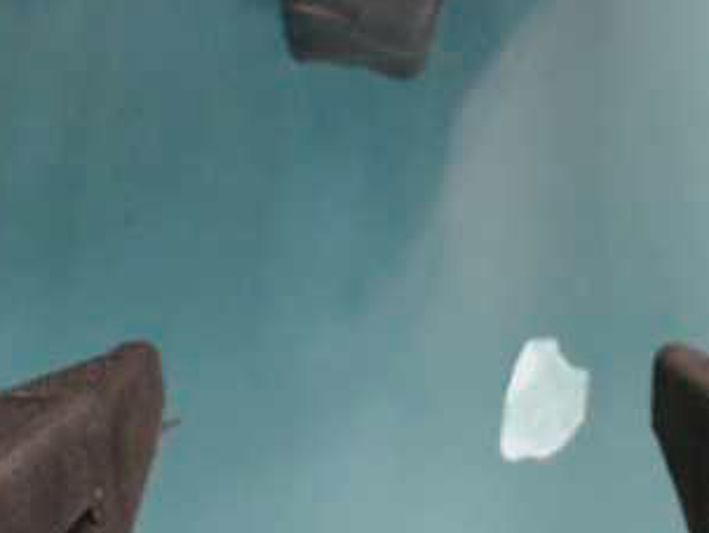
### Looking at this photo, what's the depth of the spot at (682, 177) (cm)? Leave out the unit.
23.1

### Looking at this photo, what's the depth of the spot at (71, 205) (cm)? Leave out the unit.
23.3

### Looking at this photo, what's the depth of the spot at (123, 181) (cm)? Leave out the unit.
23.3

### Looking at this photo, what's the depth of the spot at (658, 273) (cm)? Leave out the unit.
22.8

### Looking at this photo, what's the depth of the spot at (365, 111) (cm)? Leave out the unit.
23.5

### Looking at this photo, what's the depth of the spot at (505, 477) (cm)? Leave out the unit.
22.2

